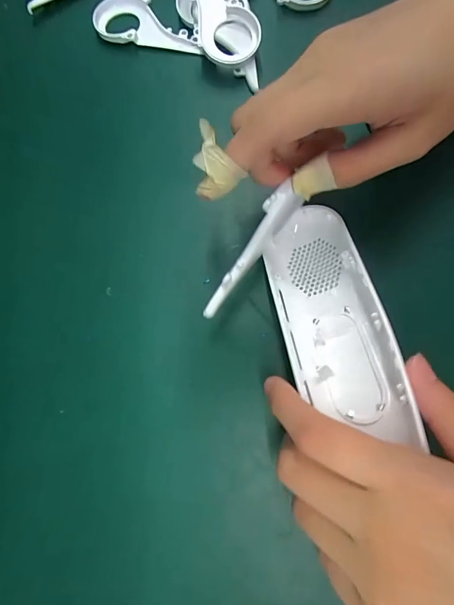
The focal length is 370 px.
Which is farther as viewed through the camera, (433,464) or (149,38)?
(149,38)

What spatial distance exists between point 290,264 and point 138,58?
0.690 ft

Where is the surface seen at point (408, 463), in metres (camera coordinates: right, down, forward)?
(0.069, 0.061, 0.143)

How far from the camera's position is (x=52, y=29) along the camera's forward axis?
299mm

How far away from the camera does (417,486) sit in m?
0.14

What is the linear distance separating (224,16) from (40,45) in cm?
15.2

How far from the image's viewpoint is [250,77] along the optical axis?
274 millimetres

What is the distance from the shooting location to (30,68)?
11.41 inches

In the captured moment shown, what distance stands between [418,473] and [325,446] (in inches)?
1.34

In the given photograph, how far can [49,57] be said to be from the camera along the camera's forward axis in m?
0.29

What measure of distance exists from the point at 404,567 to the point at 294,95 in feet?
0.60

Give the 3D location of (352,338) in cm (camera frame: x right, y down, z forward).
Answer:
(6.8, 1.9, 20.1)

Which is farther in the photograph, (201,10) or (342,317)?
(201,10)

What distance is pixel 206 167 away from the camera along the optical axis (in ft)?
0.55

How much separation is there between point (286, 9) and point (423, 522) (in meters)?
0.35

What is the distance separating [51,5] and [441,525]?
0.43 meters

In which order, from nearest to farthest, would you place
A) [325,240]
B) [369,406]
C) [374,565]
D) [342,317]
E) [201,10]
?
[374,565] → [369,406] → [342,317] → [325,240] → [201,10]

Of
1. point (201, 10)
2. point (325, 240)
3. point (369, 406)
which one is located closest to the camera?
point (369, 406)

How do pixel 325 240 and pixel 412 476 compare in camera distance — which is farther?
pixel 325 240

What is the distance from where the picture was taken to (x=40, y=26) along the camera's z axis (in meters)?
0.30

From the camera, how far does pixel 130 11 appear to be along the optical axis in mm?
297

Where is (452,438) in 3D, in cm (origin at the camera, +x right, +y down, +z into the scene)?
(9.5, 5.7, 15.8)

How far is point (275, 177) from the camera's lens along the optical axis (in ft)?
0.63
